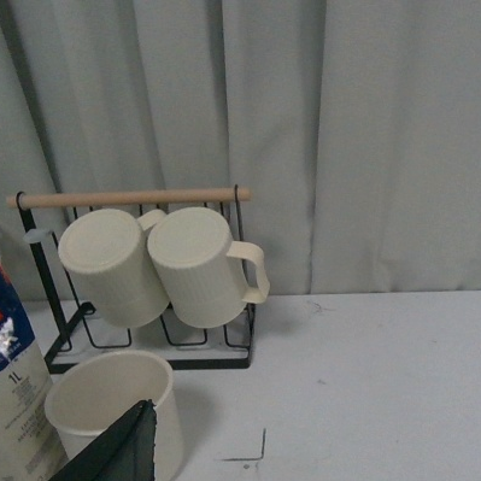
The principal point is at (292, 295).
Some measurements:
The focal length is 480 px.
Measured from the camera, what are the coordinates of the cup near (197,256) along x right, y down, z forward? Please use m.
[-0.083, -0.034, 0.419]
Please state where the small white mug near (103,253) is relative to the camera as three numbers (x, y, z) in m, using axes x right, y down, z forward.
[-0.166, -0.036, 0.420]
